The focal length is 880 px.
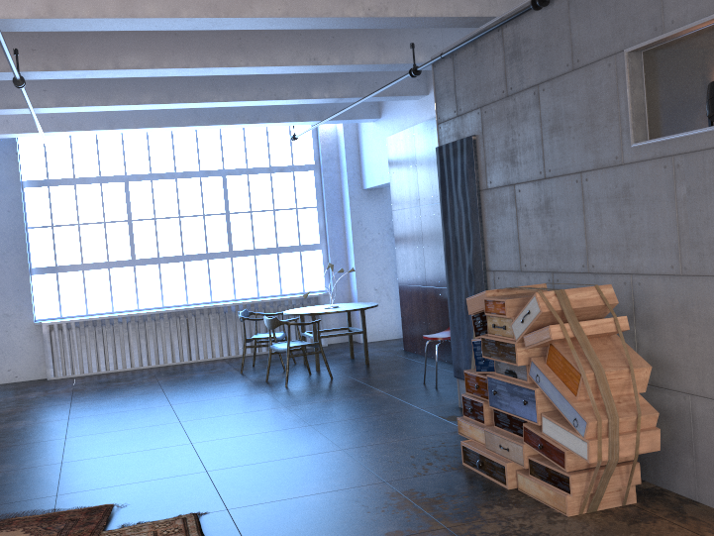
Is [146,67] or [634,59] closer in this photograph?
[634,59]

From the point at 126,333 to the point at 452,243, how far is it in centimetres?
697

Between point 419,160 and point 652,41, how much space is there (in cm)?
664

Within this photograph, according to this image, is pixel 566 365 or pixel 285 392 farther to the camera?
pixel 285 392

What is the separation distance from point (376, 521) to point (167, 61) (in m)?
5.04

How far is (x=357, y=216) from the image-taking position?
563 inches

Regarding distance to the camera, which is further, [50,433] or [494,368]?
[50,433]

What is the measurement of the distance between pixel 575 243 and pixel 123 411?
585 centimetres

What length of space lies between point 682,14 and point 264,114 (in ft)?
27.7

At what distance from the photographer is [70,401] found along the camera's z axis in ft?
35.7

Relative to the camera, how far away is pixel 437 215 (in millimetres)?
11261

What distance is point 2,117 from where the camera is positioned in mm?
11638

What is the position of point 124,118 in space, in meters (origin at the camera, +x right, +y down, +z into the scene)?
(-3.19, -2.05, 12.08)

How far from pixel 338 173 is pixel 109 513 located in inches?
372

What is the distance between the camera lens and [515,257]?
278 inches

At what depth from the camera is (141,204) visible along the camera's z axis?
45.4 ft

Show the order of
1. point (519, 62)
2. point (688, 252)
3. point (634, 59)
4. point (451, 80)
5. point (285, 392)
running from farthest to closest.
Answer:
point (285, 392), point (451, 80), point (519, 62), point (634, 59), point (688, 252)

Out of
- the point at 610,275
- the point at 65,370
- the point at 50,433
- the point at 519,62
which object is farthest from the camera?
the point at 65,370

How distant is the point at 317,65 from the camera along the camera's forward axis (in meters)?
8.81

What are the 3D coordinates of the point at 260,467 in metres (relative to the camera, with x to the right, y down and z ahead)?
(-0.74, 1.55, 6.83)

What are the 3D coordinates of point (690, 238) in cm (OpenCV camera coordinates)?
(190, -17, 495)

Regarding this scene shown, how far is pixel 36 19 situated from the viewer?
634 cm

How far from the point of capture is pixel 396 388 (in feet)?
32.1
